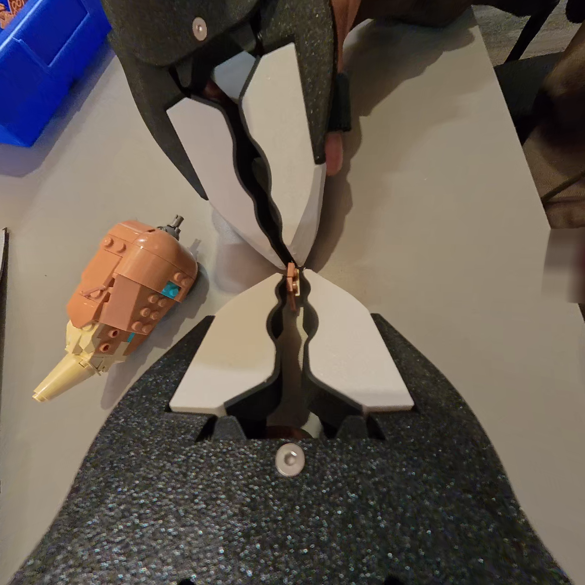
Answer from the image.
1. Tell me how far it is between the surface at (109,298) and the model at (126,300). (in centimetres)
0.7 cm.
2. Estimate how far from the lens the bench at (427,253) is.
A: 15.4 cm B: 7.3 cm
A
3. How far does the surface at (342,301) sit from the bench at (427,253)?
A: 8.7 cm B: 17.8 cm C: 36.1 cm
A
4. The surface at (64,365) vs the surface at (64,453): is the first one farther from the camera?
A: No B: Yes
A
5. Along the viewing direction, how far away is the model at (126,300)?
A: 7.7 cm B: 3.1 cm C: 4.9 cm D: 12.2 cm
D
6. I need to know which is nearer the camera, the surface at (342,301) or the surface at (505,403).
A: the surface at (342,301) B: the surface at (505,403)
A
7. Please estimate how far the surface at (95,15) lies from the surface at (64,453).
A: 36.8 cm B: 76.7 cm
A
